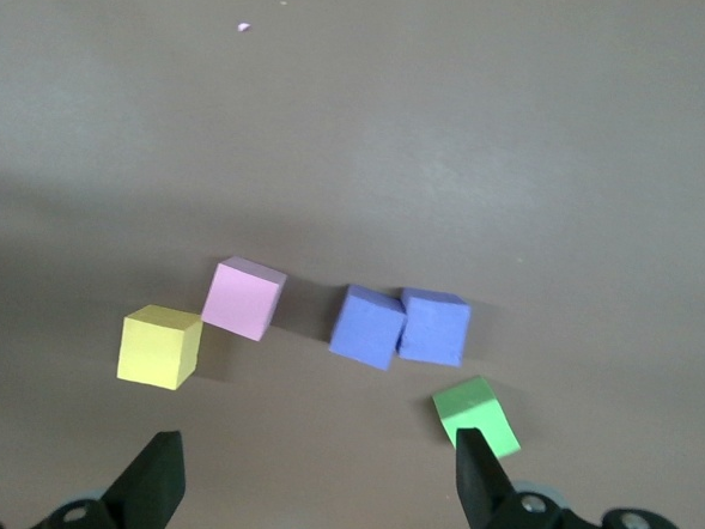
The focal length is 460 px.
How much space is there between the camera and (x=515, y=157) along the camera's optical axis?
474mm

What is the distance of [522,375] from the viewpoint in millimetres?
506

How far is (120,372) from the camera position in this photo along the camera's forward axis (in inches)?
17.71

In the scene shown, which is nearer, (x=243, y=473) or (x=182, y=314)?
(x=182, y=314)

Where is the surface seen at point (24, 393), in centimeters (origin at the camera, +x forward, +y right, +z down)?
(51.9, -37.3, 14.6)

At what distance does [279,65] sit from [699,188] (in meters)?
0.449

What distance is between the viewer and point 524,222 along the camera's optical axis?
483 millimetres

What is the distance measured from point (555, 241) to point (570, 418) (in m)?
0.200

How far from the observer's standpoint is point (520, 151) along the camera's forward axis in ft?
1.551

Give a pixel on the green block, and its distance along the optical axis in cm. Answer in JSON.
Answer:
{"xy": [476, 413], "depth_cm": 45.2}

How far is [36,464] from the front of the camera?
20.90 inches

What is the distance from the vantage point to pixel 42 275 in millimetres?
500

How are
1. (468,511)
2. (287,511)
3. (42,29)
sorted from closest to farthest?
(468,511), (42,29), (287,511)

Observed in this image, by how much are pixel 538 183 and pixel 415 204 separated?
12.7cm

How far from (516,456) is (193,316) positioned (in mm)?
391

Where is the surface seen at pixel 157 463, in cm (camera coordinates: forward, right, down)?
(12.8, -5.5, 5.6)

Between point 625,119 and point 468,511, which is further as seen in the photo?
point 625,119

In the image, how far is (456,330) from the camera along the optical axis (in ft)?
1.441
